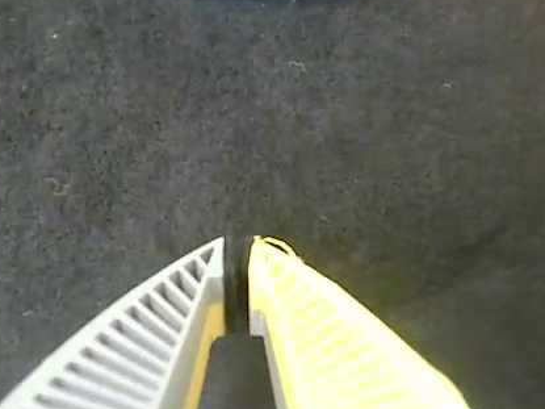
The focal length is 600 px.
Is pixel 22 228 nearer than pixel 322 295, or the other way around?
pixel 322 295

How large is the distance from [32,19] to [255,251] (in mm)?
79

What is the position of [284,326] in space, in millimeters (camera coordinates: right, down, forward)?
(2, 21, 103)

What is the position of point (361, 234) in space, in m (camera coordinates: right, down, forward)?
(0.020, 0.007, 0.132)

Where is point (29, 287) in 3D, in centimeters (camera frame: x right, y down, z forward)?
(-5.6, 1.9, 13.9)

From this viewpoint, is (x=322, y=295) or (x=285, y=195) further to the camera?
(x=285, y=195)

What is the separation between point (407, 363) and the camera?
0.092 metres

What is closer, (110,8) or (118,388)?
(118,388)

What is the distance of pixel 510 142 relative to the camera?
13.0 centimetres

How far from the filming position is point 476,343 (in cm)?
12.9

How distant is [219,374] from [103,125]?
0.062m

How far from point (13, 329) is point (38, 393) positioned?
61 mm

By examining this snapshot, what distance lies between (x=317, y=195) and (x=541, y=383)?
0.060 meters

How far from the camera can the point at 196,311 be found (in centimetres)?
10.3

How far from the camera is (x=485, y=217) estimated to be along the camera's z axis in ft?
0.427

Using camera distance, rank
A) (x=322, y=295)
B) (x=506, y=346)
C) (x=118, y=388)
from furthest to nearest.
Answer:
1. (x=506, y=346)
2. (x=322, y=295)
3. (x=118, y=388)

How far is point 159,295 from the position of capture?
0.105 m

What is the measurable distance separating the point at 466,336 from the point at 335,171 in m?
0.044

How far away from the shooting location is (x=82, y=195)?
0.138 meters

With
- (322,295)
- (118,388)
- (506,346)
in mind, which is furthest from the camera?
(506,346)

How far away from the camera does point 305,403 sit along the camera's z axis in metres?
0.087

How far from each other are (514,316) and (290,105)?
0.065 m

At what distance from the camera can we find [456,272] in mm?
130
